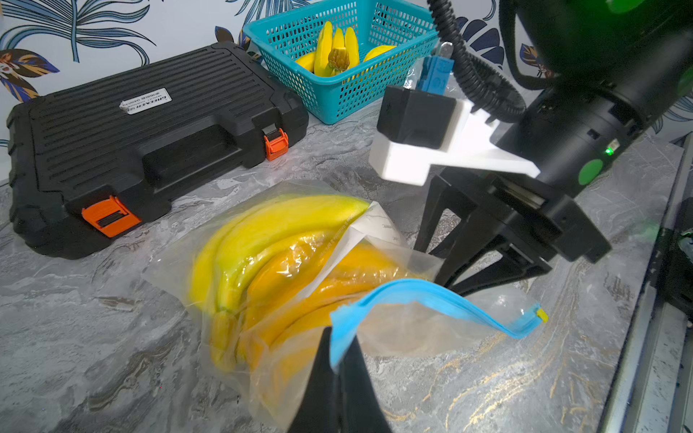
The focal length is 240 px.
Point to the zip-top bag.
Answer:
(397,329)

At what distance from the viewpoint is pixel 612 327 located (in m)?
0.27

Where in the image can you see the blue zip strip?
(431, 294)

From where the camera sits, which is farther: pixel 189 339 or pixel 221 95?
pixel 221 95

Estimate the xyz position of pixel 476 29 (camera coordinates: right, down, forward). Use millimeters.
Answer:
(353, -430, 634)

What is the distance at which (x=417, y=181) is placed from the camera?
5.48 inches

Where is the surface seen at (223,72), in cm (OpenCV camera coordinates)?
(-20.1, -20.9, 41.2)

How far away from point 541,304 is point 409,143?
0.28 metres

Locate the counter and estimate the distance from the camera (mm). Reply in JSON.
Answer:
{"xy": [94, 337], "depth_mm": 257}

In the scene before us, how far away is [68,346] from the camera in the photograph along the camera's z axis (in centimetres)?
25.2

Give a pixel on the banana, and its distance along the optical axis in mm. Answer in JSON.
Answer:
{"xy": [284, 221], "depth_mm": 234}

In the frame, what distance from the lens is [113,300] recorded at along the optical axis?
0.913 ft

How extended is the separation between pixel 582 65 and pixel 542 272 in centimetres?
11.5

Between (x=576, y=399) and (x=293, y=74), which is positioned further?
(x=293, y=74)

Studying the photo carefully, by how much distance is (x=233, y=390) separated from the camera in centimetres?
23.3

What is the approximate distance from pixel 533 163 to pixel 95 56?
0.60 m

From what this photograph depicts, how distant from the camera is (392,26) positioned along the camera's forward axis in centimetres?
58.8

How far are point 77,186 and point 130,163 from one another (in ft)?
0.18

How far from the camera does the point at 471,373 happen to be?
0.800ft

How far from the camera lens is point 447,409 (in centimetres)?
22.8

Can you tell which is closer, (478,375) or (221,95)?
(478,375)
